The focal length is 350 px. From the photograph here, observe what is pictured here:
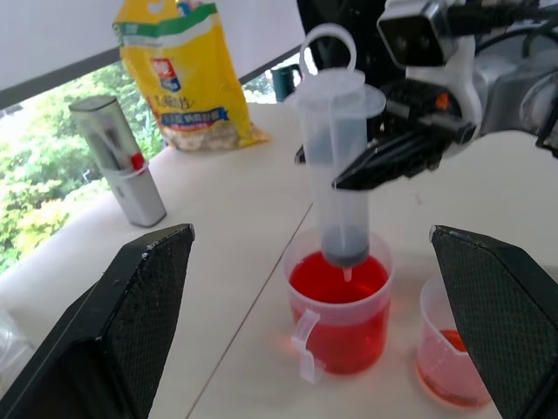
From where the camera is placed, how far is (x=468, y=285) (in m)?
0.081

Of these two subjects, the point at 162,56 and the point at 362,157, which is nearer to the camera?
the point at 362,157

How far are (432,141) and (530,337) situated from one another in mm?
168

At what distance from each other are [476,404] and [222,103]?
21.22 inches

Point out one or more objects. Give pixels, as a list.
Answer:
- bright red watery liquid (338,281)

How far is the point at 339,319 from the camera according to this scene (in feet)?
0.808

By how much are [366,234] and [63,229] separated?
48.3cm

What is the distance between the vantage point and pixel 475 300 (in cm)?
7.8

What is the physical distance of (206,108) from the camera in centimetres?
58.9

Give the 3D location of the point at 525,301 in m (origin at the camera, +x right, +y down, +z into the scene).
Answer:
(0.047, 0.017, 0.064)

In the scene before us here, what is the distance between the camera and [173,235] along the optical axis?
8.7 centimetres

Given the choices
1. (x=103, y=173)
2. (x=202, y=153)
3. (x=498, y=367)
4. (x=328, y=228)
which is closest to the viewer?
(x=498, y=367)

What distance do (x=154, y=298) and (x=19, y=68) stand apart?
2.391ft

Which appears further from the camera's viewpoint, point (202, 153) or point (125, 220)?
point (202, 153)

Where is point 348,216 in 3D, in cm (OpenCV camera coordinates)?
(4.8, 0.3, 23.4)

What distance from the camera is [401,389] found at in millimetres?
282

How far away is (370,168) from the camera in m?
0.199

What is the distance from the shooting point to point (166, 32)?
52.5 cm
